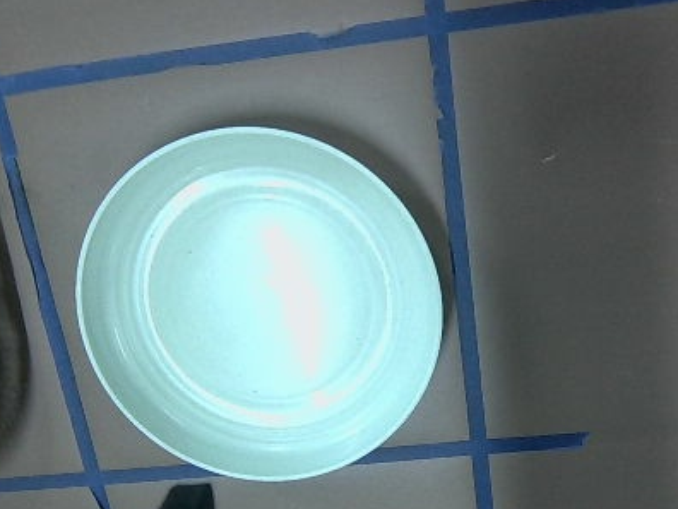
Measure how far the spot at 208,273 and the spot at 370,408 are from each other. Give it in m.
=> 0.117 meters.
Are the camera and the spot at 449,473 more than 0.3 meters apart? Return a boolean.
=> True
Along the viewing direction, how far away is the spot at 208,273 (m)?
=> 0.446 meters.
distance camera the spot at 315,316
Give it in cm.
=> 44.3 centimeters.
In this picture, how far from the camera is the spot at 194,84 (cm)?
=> 42.9 centimeters.
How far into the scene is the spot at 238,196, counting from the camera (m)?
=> 0.431 meters.
